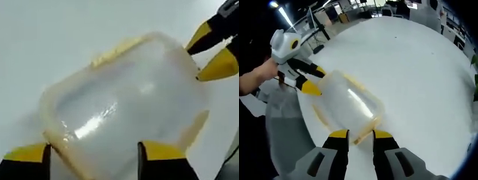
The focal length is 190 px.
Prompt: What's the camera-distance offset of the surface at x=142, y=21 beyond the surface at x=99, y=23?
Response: approx. 4.8 centimetres

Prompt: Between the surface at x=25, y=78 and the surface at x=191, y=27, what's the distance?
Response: approx. 37.0 centimetres

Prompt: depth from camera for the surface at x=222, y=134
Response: approx. 29.1 centimetres

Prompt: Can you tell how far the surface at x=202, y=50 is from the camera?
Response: approx. 22.7 centimetres

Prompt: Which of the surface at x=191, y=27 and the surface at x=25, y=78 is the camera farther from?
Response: the surface at x=191, y=27

